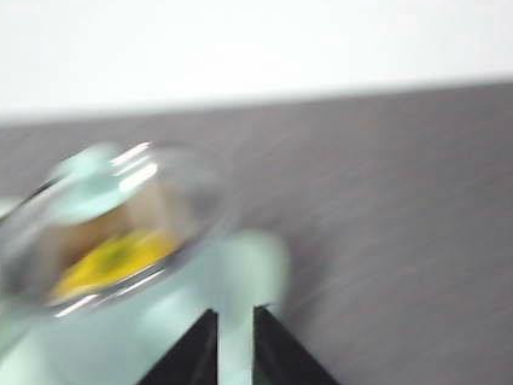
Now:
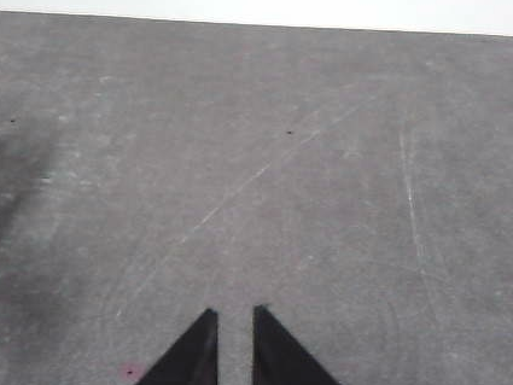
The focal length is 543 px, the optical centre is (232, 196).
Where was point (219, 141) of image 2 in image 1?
[480, 235]
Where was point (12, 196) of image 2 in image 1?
[310, 295]
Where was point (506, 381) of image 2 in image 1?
out of view
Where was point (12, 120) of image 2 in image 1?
[297, 217]
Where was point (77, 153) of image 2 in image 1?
[354, 252]
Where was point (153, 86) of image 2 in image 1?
[410, 171]
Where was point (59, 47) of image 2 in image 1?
[322, 134]
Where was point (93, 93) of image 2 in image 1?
[357, 184]
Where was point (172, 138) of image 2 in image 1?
[434, 232]
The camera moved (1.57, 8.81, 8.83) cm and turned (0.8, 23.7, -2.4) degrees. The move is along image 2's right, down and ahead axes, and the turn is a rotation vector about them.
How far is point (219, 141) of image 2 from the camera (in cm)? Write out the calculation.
Same point in image 1: (480, 235)
Lens distortion: small
With the camera's turn undone = (480, 235) rotated by (-0.8, -23.7, 2.4) degrees = (238, 244)
Disparity in y = 244 - 141 = 103 px
Pixels from centre = 244 - 196 = 48 px
Depth = (focal length * move down - pixels from centre * move ahead) / disparity = (543 * 8.81 - 48 * 8.83) / 103 = (4783.83 - 423.84) / 103 = 4359.99 / 103 = 42.3 cm
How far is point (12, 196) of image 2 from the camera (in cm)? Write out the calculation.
Same point in image 1: (310, 295)
Lens distortion: small
With the camera's turn undone = (310, 295) rotated by (-0.8, -23.7, 2.4) degrees = (76, 304)
Disparity in y = 304 - 196 = 108 px
Pixels from centre = 304 - 196 = 108 px
Depth = (focal length * move down - pixels from centre * move ahead) / disparity = (543 * 8.81 - 108 * 8.83) / 108 = (4783.83 - 953.64) / 108 = 3830.19 / 108 = 35.5 cm
